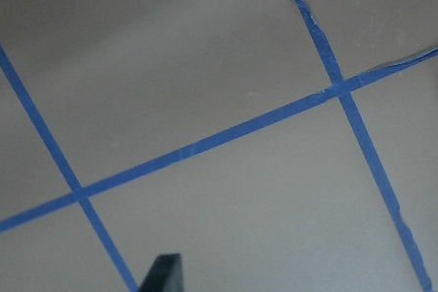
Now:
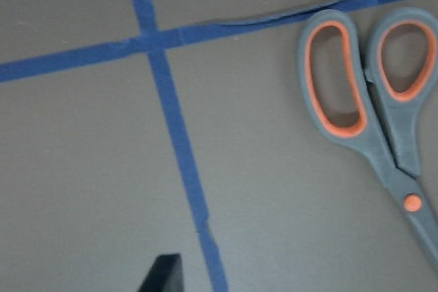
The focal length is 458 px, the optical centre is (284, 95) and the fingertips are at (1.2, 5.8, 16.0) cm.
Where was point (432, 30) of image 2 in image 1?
out of view
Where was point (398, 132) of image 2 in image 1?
out of view
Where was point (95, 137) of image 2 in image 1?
[309, 163]
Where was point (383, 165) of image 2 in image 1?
out of view
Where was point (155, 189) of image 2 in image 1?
[357, 194]
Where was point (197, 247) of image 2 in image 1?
[395, 232]
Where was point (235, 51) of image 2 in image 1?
[401, 83]
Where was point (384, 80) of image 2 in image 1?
out of view
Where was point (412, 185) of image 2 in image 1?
out of view
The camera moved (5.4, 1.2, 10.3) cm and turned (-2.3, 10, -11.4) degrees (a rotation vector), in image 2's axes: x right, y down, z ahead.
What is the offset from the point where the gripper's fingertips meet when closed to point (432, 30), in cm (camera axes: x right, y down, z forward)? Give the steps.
In image 1: out of view, so can't triangulate
Depth by eye ≈ 23.8 cm
Right of the camera = (x - centre x) · depth / focal length = (432 - 284) · 23.8 / 458 = 7.7 cm
Down from the camera = (y - centre y) · depth / focal length = (30 - 95) · 23.8 / 458 = -3.4 cm
Offset = (right, down, depth) - fingertips = (7.7, -3.4, 23.8) - (1.2, 5.8, 16.0) = (6.5, -9.2, 7.8) cm
Would the fingertips close on that exact spot? no
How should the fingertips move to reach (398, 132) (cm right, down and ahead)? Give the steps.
In image 1: out of view, so can't triangulate
Depth by eye ≈ 25.4 cm
Right of the camera = (x - centre x) · depth / focal length = (398 - 284) · 25.4 / 458 = 6.3 cm
Down from the camera = (y - centre y) · depth / focal length = (132 - 95) · 25.4 / 458 = 2.1 cm
Offset = (right, down, depth) - fingertips = (6.3, 2.1, 25.4) - (1.2, 5.8, 16.0) = (5.1, -3.7, 9.4) cm
Would the fingertips close on that exact spot? no
